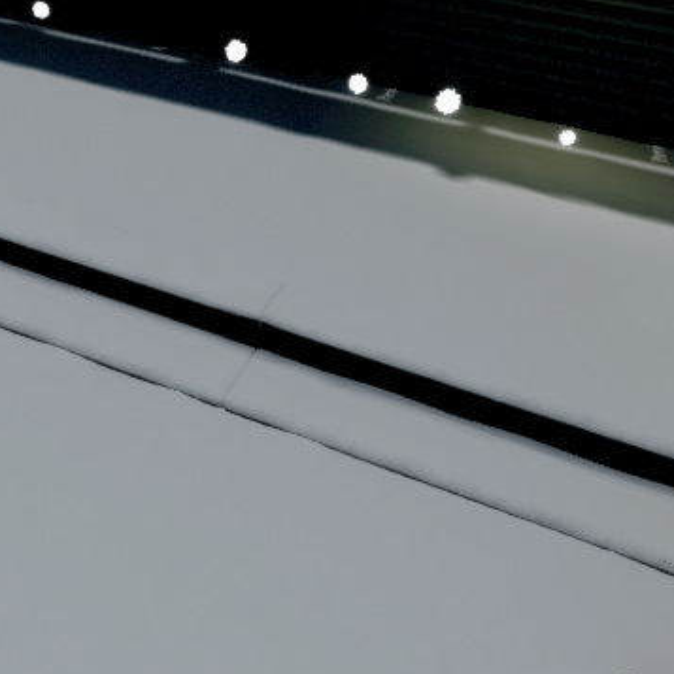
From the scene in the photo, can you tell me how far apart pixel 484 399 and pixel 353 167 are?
2407 millimetres

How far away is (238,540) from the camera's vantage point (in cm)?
232

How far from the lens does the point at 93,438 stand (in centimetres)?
258

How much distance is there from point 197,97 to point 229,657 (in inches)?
185

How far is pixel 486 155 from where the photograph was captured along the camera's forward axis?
508cm

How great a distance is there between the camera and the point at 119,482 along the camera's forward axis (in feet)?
7.97

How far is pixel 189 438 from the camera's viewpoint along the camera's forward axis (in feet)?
8.72

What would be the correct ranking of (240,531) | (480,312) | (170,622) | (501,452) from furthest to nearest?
1. (480,312)
2. (501,452)
3. (240,531)
4. (170,622)

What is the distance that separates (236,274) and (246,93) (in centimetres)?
313

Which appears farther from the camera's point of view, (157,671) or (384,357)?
(384,357)

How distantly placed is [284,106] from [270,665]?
4641 millimetres

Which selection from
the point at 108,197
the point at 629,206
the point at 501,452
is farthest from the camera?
the point at 629,206

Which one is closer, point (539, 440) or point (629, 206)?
point (539, 440)

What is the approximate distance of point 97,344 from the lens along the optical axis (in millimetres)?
2927

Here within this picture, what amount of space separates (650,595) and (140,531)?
1.97m

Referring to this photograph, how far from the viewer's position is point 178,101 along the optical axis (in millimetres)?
5165

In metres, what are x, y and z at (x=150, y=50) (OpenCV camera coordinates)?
(-2.02, -3.10, 6.26)

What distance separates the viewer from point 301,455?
2.68 m

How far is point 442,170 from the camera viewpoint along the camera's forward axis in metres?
4.70

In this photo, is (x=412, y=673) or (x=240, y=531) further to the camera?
(x=240, y=531)

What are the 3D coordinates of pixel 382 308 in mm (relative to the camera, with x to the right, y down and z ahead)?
(228, -156, 3182)

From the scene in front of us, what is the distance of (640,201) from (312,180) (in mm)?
2545

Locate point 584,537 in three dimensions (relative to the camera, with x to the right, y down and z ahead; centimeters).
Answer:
(99, 80, 254)
